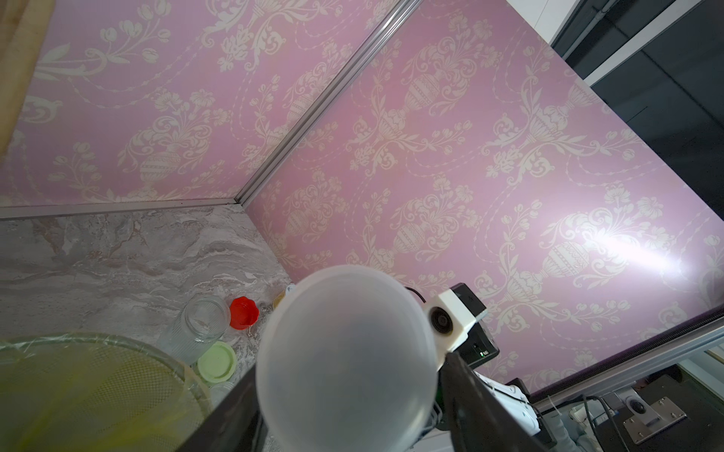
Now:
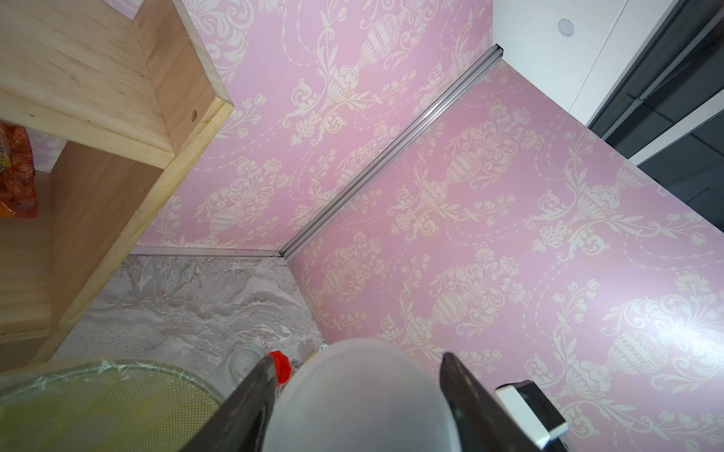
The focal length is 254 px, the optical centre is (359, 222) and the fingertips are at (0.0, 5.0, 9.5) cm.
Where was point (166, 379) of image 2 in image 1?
[88, 348]
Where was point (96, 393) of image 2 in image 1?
[3, 373]
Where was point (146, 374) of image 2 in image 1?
[60, 347]
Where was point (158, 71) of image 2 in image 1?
out of view
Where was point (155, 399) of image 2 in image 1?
[83, 367]
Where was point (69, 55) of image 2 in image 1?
out of view
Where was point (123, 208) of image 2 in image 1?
out of view
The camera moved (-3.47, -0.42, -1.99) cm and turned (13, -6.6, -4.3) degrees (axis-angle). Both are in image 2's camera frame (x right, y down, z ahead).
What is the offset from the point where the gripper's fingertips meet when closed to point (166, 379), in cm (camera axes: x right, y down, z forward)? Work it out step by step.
In image 1: (88, 348)
Lens distortion: small
Corrected for the turn = (88, 348) rotated by (-13, 6.6, 4.3) degrees = (104, 388)
Parallax in x = 104 − 166 = -62 px
Pixels from centre = 104 − 359 = -255 px
Depth = (focal length × move right − pixels from centre × move ahead) ÷ parallax = (254 × (-3.47) − (-255) × (-1.99)) ÷ (-62) = (-881.38 − 507.45) ÷ (-62) = -1388.83 ÷ (-62) = 22.4 cm
Right of the camera ≈ -17.1 cm
Down from the camera ≈ 13.1 cm
Offset = (right, down, depth) − fingertips = (-17.1, 13.1, 22.4) − (0.0, 5.0, 9.5) = (-17.1, 8.1, 12.9) cm
Would closing now pinch that exact spot? no
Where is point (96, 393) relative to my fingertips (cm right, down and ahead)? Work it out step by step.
In image 1: (3, 373)
Lens distortion: small
Corrected for the turn = (3, 373) rotated by (-13, 6.6, 4.3) degrees = (23, 403)
Parallax in x = 23 − 96 = -73 px
Pixels from centre = 23 − 359 = -336 px
Depth = (focal length × move right − pixels from centre × move ahead) ÷ parallax = (254 × (-3.47) − (-336) × (-1.99)) ÷ (-73) = (-881.38 − 668.64) ÷ (-73) = -1550.02 ÷ (-73) = 21.2 cm
Right of the camera ≈ -22.0 cm
Down from the camera ≈ 13.5 cm
Offset = (right, down, depth) − fingertips = (-22.0, 13.5, 21.2) − (0.0, 5.0, 9.5) = (-22.0, 8.5, 11.7) cm
Would closing now pinch that exact spot? no
